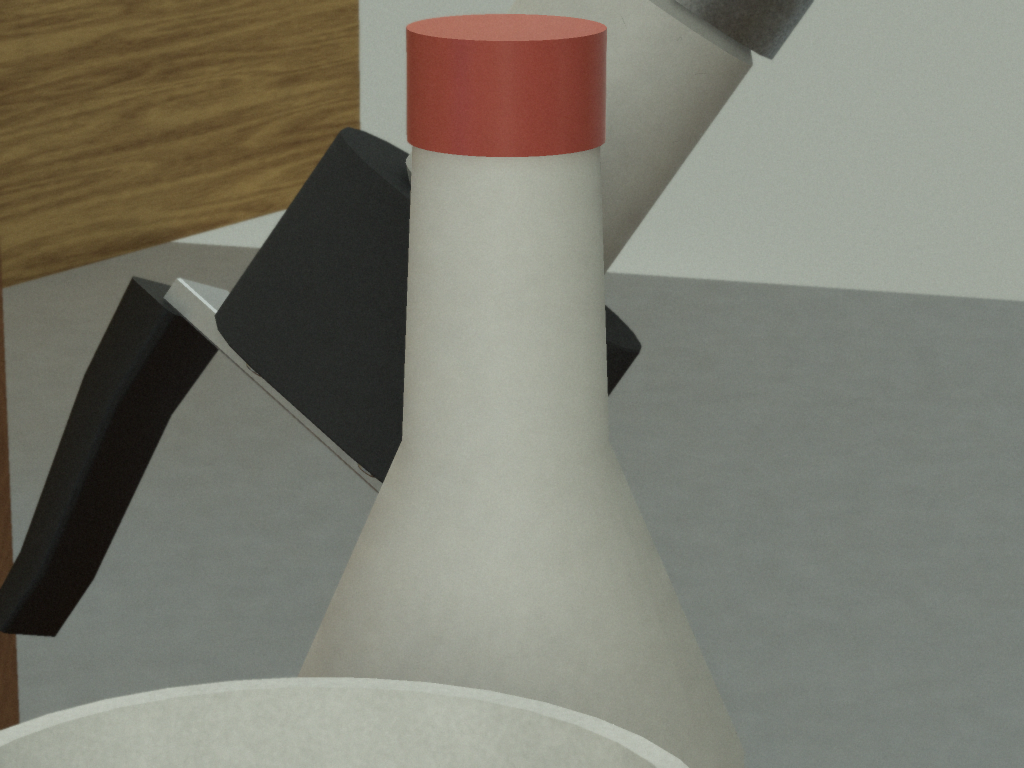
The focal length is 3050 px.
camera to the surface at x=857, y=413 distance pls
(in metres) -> 4.11 meters
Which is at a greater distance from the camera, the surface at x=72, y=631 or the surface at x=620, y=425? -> the surface at x=620, y=425
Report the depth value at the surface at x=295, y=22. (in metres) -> 5.43 meters
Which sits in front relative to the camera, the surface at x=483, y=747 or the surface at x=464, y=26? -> the surface at x=483, y=747
